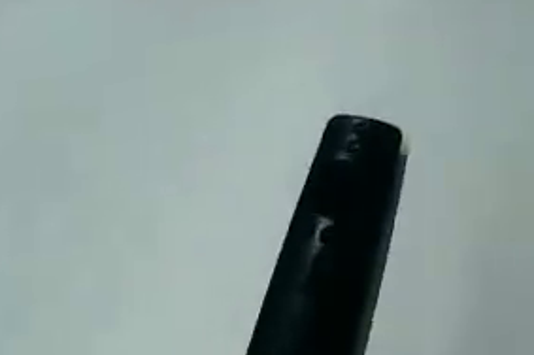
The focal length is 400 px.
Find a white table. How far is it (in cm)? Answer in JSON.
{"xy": [40, 110], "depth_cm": 22.6}
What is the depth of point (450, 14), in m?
0.269
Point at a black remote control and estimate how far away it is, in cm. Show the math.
Pixel: (319, 284)
Edge pixels: (275, 272), (376, 302)
Size in pixels = √((376 - 275)² + (302 - 272)²) = 105 px
Physical size ≈ 4.2 cm
Depth = focal length · physical size / size in pixels = 400 · 4.2 / 105 = 16.0 cm
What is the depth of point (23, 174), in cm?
19.8
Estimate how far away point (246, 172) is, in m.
0.195
